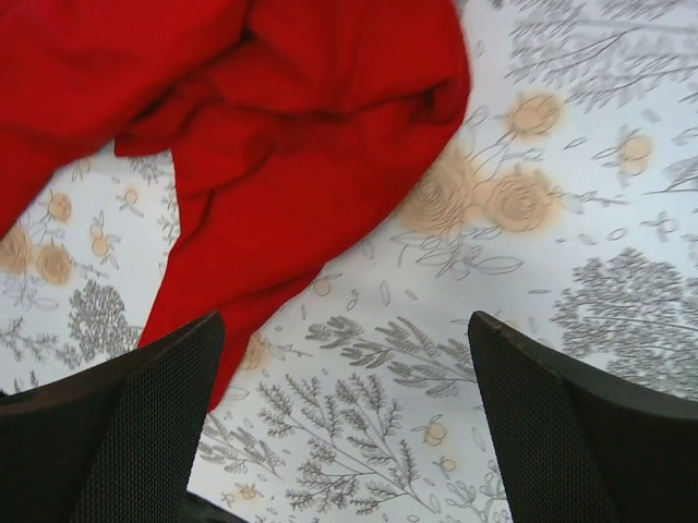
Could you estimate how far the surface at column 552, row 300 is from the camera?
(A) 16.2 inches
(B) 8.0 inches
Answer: (B)
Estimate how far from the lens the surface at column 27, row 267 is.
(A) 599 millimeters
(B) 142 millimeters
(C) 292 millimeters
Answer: (C)
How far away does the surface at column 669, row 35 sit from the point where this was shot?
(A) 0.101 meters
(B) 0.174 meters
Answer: (B)
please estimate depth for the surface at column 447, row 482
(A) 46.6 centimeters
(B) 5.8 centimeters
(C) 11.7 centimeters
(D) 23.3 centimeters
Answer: (D)
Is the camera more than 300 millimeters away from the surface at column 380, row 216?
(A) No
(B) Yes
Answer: (A)
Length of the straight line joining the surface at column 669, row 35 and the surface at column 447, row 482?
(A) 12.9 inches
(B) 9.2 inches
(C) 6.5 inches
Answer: (B)
